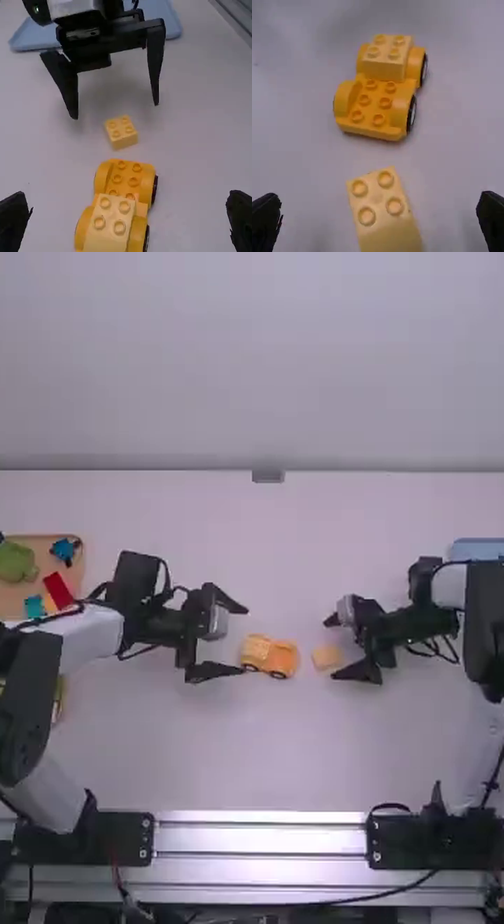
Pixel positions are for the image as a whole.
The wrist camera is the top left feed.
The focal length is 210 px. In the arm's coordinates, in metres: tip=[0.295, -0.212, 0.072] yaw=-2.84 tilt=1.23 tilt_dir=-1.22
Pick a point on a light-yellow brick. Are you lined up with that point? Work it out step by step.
Light-yellow brick: at (107, 223)
Where the gripper would land if it went straight down: (142, 248)
Gap right in the picture ≈ -0.026 m
Gap up in the picture ≈ 0.015 m
Picture right, in the arm's axes = (cos(yaw), sin(yaw)) = (cos(-2.84), sin(-2.84)) = (-0.955, -0.297)
Picture up, in the arm's axes = (-sin(yaw), cos(yaw)) = (0.297, -0.955)
Move = gap right · picture right + gap up · picture up = -0.026 · (-0.955, -0.297) + 0.015 · (0.297, -0.955) = (0.029, -0.007) m
Target = tip + move = (0.295, -0.212) + (0.029, -0.007) = (0.324, -0.219) m
Length of the move = √(0.029² + (-0.007)²) = 0.030 m
Lined up (within 0.02 m)? 0.030 ≥ 0.02, so no
